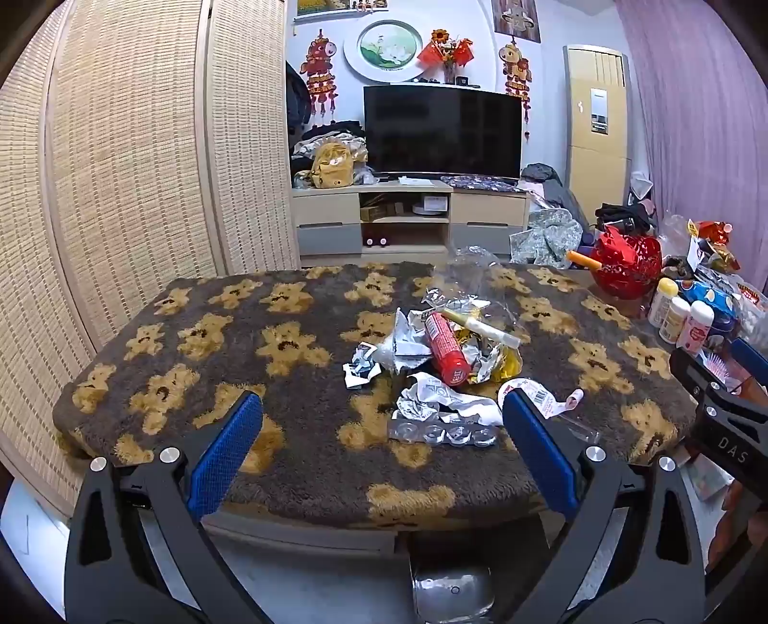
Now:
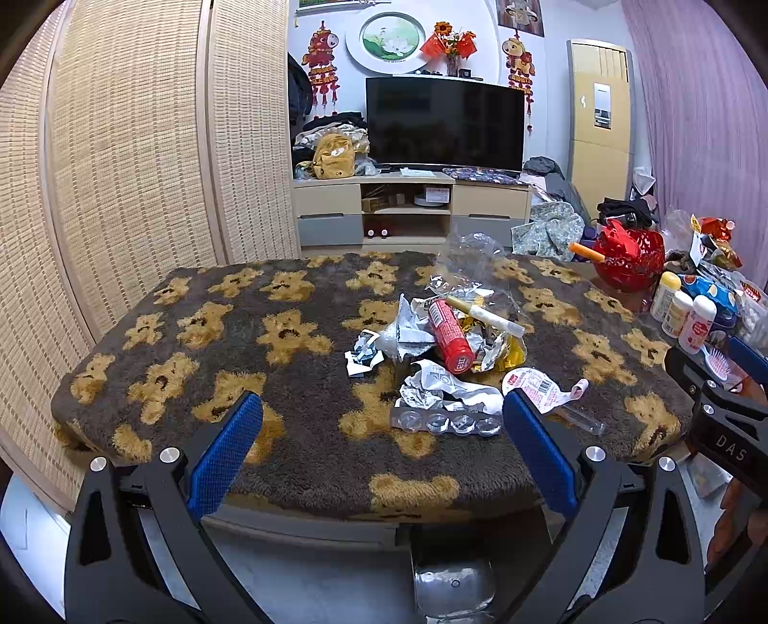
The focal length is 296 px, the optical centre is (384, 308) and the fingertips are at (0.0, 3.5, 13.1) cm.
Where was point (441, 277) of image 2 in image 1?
[438, 290]
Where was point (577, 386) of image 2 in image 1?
[572, 396]
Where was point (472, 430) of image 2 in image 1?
[468, 441]
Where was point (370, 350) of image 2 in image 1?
[368, 362]
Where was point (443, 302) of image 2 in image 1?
[439, 314]
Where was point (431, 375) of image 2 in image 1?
[427, 387]
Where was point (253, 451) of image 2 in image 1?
[253, 461]
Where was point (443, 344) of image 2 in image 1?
[439, 357]
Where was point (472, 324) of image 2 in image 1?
[468, 336]
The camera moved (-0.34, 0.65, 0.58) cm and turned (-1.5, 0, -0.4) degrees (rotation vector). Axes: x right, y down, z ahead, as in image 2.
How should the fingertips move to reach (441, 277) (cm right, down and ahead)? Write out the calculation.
In image 1: (438, 290)
Lens distortion: small
Without the rotation = (438, 290) rotated by (1.5, 0, 0.4) degrees = (438, 283)
Disparity in y = 283 - 277 = 6 px, too small to triangulate
Depth by eye: about 36.3 cm
Right of the camera = (x - centre x) * depth / focal length = (441 - 384) * 36.3 / 296 = 7.0 cm
Down from the camera = (y - centre y) * depth / focal length = (277 - 308) * 36.3 / 296 = -3.8 cm
Offset = (right, down, depth) - fingertips = (7.0, -3.8, 36.3) - (0.0, 3.5, 13.1) = (7.0, -7.3, 23.2) cm
Between the fingers? no
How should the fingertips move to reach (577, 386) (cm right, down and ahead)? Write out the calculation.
In image 1: (572, 396)
Lens distortion: too large to triangulate
Depth by eye: about 24.3 cm
Right of the camera: about 19.3 cm
Down from the camera: about 7.8 cm
Offset = (right, down, depth) - fingertips = (19.3, 7.8, 24.3) - (0.0, 3.5, 13.1) = (19.3, 4.3, 11.2) cm
Between the fingers? no
